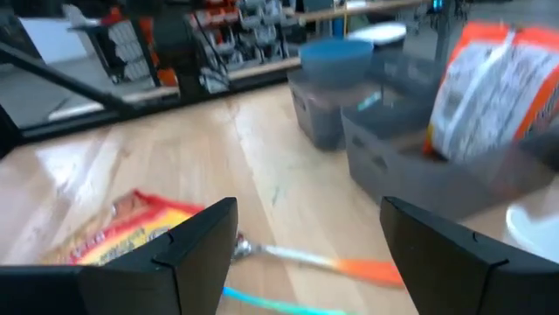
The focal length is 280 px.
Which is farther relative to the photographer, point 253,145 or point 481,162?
point 253,145

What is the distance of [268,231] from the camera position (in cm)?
28.2

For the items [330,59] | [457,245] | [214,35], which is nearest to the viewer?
[457,245]

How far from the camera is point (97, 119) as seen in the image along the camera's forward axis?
570 mm

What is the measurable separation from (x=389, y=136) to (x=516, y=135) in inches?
5.15

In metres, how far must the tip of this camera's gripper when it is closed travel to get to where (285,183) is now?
0.234

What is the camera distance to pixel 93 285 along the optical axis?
0.122 ft

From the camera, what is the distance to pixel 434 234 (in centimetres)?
7.4

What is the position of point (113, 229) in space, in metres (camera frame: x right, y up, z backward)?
(-0.151, -0.064, -0.252)

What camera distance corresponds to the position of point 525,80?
234 mm

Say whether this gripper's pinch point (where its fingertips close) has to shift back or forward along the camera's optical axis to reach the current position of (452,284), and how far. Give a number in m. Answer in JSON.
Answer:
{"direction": "back", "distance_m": 0.042}

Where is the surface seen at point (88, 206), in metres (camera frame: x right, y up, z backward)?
(-0.246, -0.062, -0.358)

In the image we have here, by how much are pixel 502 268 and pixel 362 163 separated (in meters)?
0.234

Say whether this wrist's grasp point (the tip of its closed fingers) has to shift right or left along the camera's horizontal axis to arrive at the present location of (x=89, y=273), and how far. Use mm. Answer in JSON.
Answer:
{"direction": "left", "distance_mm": 36}

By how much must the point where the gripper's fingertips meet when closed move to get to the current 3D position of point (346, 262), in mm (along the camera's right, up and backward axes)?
(45, -69, -129)

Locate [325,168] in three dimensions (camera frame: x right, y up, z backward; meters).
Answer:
(0.056, -0.012, -0.357)

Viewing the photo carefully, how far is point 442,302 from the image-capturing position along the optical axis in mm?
72

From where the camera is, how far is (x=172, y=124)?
538 mm

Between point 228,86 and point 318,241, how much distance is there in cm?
45.6

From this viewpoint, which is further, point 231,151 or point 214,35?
point 214,35

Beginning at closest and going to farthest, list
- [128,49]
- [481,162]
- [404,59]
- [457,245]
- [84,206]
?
[457,245]
[481,162]
[84,206]
[404,59]
[128,49]

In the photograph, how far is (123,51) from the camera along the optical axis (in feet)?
7.726

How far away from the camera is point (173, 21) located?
1.695ft

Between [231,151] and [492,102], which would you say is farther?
[231,151]

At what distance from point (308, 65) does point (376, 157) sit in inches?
13.67

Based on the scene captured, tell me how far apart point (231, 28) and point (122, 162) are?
1.872m

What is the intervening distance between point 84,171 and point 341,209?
0.399 meters
